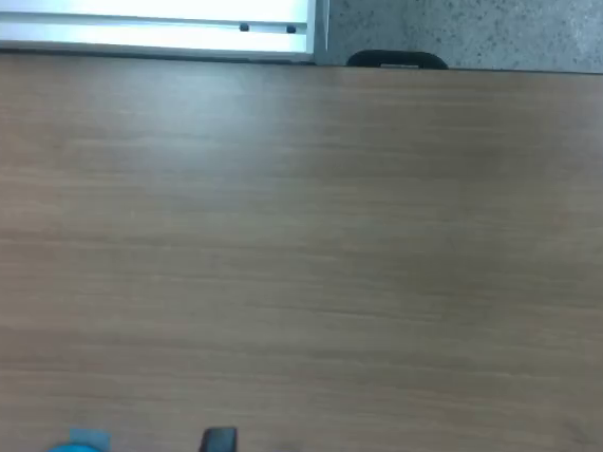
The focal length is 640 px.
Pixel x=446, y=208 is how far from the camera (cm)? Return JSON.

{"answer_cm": 47.5}

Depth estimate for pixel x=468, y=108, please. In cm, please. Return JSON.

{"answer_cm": 46.2}

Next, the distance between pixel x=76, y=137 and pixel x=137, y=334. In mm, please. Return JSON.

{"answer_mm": 157}

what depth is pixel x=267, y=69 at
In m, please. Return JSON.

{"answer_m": 0.464}

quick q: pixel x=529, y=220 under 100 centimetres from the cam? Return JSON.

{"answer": true}

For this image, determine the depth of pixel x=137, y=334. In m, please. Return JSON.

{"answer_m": 0.503}

